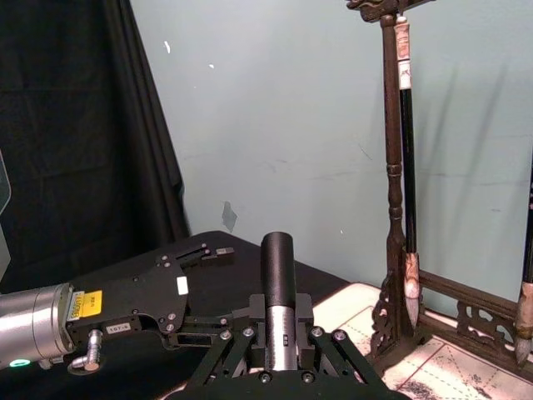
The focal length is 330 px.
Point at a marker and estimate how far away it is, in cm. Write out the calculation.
Location: (277, 287)
Endpoints: (266, 302), (295, 300)
Size in the image = √((295 − 266)² + (302 − 300)²) = 29 px
Actual size ≈ 1.4 cm
Depth = focal length × actual size / size in the image = 330 × 1.4 / 29 = 15.9 cm
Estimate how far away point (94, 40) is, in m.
0.81
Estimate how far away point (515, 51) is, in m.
0.28
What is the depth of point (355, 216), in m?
0.47
